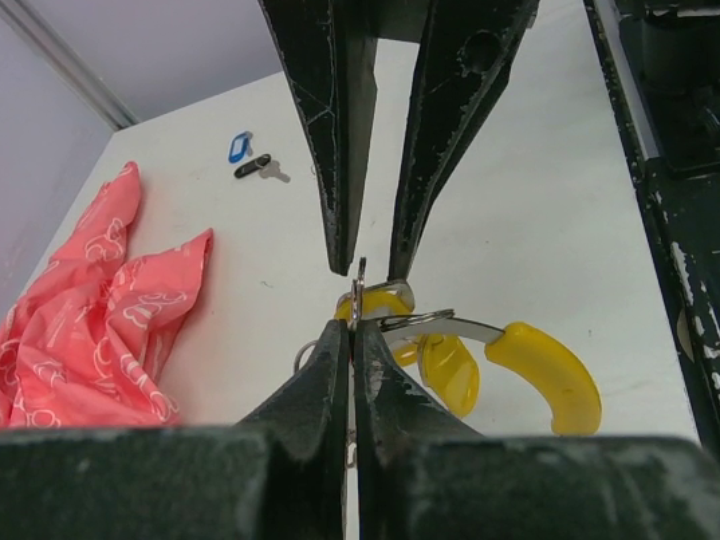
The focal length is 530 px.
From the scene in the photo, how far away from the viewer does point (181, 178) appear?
65.3 cm

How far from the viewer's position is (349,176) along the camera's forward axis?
5.61 inches

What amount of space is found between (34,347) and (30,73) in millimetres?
505

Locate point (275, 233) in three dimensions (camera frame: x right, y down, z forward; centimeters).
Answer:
(-8.2, -3.5, 51.1)

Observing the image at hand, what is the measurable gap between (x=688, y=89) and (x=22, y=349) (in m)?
0.564

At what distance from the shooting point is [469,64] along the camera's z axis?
112 mm

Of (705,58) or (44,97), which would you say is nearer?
(705,58)

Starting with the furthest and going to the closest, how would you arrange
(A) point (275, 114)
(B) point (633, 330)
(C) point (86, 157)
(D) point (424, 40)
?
1. (C) point (86, 157)
2. (A) point (275, 114)
3. (B) point (633, 330)
4. (D) point (424, 40)

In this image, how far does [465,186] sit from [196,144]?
1.336ft

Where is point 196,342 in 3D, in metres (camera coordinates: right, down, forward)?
(-0.146, 0.065, 0.470)

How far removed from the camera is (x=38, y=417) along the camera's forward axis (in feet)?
1.325

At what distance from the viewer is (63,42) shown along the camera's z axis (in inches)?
30.51

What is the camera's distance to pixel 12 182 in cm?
70.3

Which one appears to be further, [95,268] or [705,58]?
[95,268]

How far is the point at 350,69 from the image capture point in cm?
12.5

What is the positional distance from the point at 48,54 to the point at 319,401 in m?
0.892

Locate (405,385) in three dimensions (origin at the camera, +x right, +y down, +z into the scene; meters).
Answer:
(0.008, 0.021, 0.096)

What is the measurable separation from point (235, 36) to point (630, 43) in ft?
1.735

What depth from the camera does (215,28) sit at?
73.6cm

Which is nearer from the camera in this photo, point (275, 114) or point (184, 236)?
point (184, 236)

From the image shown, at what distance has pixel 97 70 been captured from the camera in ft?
2.670

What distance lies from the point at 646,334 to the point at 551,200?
0.127m

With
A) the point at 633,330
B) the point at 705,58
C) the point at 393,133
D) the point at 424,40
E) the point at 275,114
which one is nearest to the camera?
the point at 424,40
